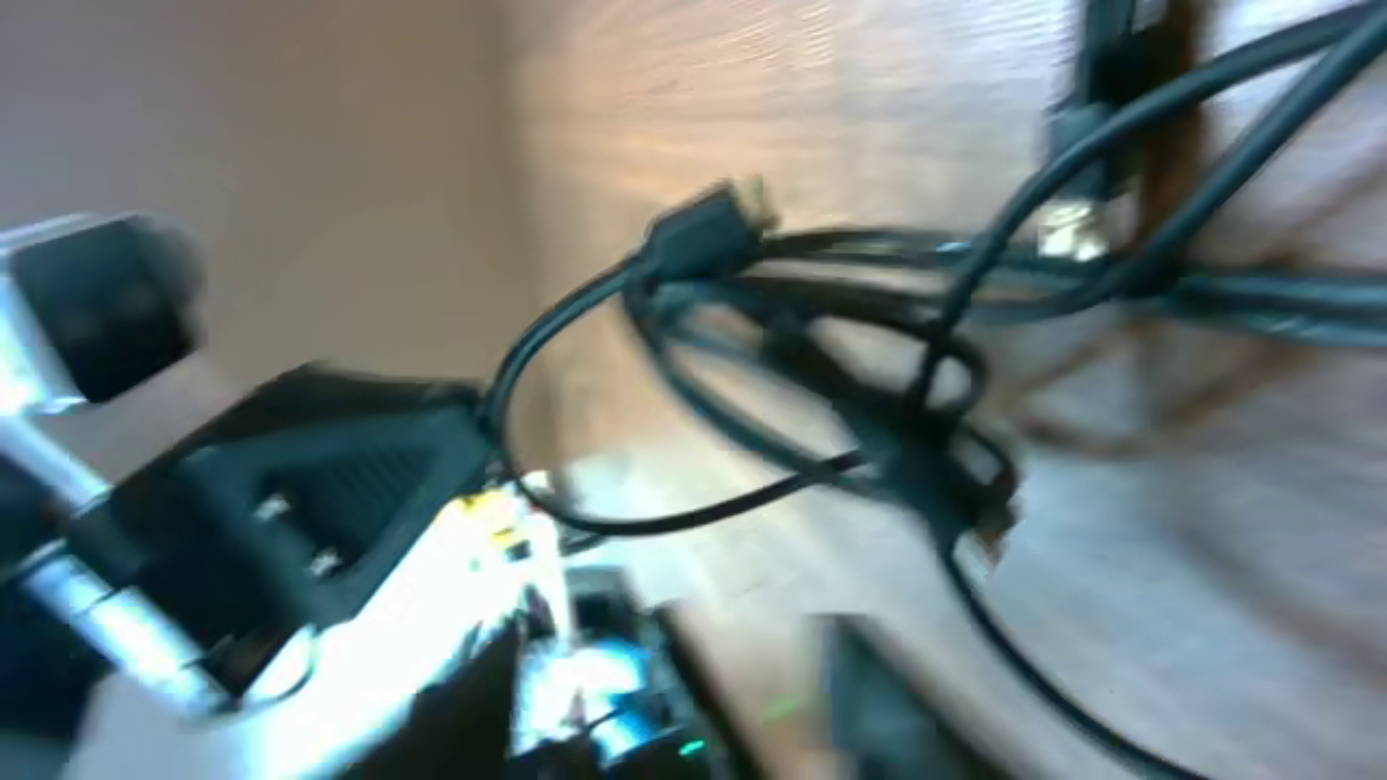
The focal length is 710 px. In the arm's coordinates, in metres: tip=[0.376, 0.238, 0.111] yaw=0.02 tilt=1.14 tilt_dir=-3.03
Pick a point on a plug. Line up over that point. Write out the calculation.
Plug: at (705, 228)
Going straight down, the gripper lands at: (1249, 440)
Gap right in the image: about -0.077 m
Gap up in the image: about 0.033 m
Image right, in the arm's axes = (cos(yaw), sin(yaw)) = (cos(0.02), sin(0.02)) = (1.000, 0.020)
Image up, in the arm's axes = (-sin(yaw), cos(yaw)) = (-0.020, 1.000)
Move = gap right * image right + gap up * image up = -0.077 * (1.000, 0.020) + 0.033 * (-0.020, 1.000) = (-0.078, 0.031) m
Goal = tip + move = (0.376, 0.238) + (-0.078, 0.031) = (0.298, 0.269) m
Length of the move = sqrt((-0.078)^2 + 0.031^2) = 0.084 m
Lined up already (within 0.02 m)? 0.084 >= 0.02, so no
